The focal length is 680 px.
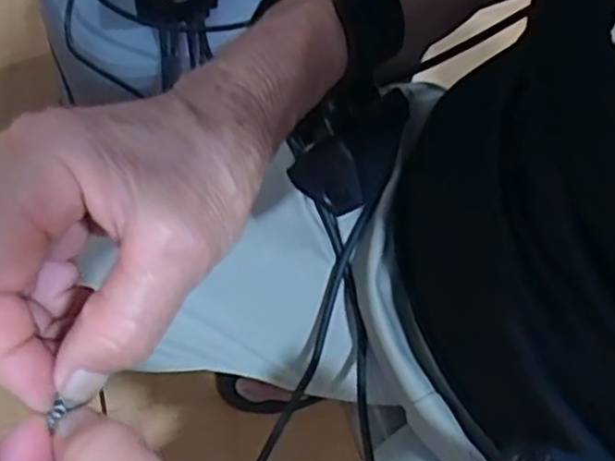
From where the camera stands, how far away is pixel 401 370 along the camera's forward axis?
0.37 m

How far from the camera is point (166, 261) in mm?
185

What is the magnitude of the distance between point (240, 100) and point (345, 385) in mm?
255

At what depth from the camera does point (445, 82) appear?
0.43 metres

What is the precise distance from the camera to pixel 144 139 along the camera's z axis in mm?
191

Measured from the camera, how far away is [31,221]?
17.5 cm

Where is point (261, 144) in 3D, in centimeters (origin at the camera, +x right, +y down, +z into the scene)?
(-1.6, -2.8, 21.9)

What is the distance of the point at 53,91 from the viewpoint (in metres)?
0.99

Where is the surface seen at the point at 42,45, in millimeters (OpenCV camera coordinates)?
(-409, -284, 994)

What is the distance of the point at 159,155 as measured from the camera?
0.19 metres

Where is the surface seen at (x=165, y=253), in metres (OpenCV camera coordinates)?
(-0.040, 0.006, 0.184)

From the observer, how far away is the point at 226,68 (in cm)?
23.2

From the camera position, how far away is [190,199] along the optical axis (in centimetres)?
19.1
